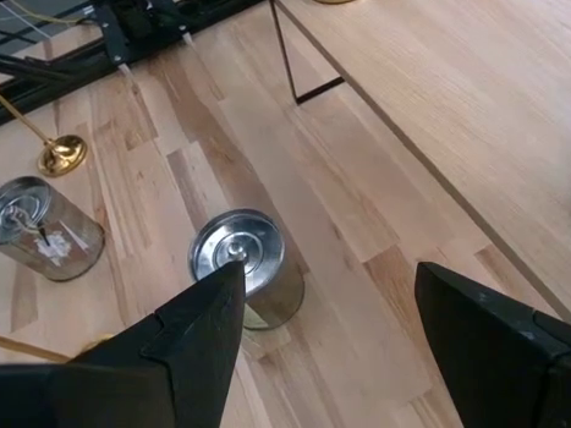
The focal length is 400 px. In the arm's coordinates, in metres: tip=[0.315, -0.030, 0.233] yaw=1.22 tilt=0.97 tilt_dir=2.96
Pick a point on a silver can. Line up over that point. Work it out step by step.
Silver can: at (32, 225)
Spot straight below the gripper: (389, 405)
Offset right in the picture ~ -0.295 m
Offset up in the picture ~ 0.141 m
Picture right, in the arm's axes = (cos(yaw), sin(yaw)) = (cos(1.22), sin(1.22)) = (0.344, 0.939)
Picture up, in the arm's axes = (-sin(yaw), cos(yaw)) = (-0.939, 0.344)
Move = offset right * picture right + offset up * picture up = -0.295 * (0.344, 0.939) + 0.141 * (-0.939, 0.344) = (-0.234, -0.229) m
Goal = tip + move = (0.315, -0.030) + (-0.234, -0.229) = (0.081, -0.259) m
Distance to move = sqrt((-0.234)**2 + (-0.229)**2) = 0.327 m
Lined up before the move (within 0.02 m)? 0.327 >= 0.02, so no
